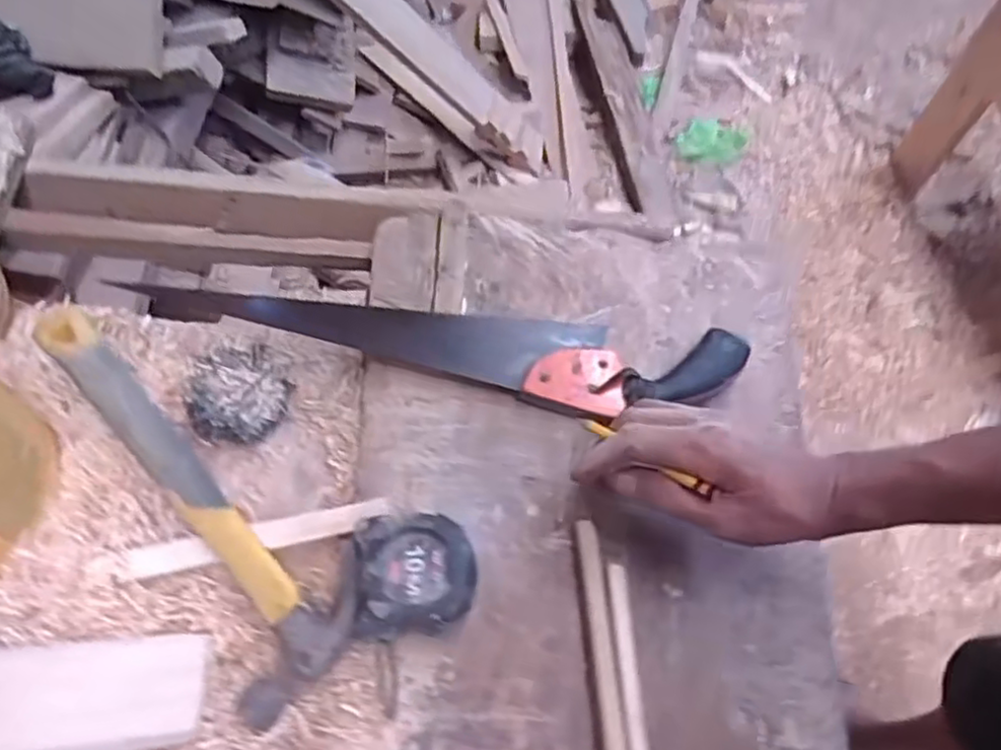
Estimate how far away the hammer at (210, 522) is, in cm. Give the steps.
Edges: (55, 306), (280, 717)
True size across the view ≈ 33.6 cm
Size in the image = √((280 − 55)² + (717 − 306)²) = 469 px
Focal length ≈ 690 px
Depth = focal length × true size ÷ size in the image = 690 × 33.6 ÷ 469 = 49.4 cm
